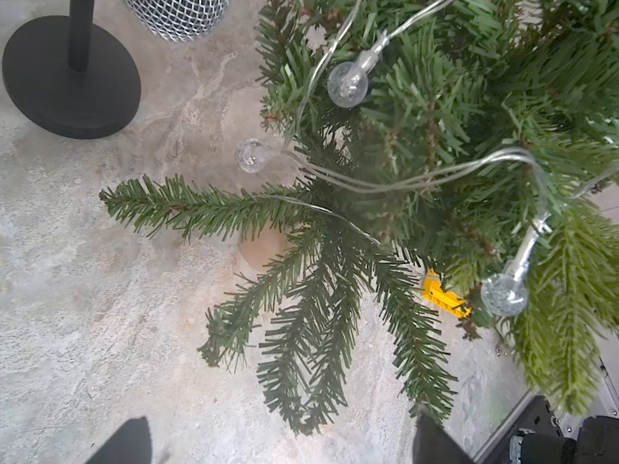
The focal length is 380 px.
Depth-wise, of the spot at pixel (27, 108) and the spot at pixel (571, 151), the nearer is the spot at pixel (571, 151).
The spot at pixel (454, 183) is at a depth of 17.4 centimetres.
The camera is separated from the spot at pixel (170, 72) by 39.2 centimetres.
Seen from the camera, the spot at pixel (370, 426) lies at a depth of 42.1 centimetres.
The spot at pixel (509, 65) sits 16.5 centimetres from the camera.
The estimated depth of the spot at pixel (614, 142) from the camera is 16.6 centimetres.
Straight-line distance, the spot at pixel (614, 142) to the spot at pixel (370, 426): 34.9 centimetres.
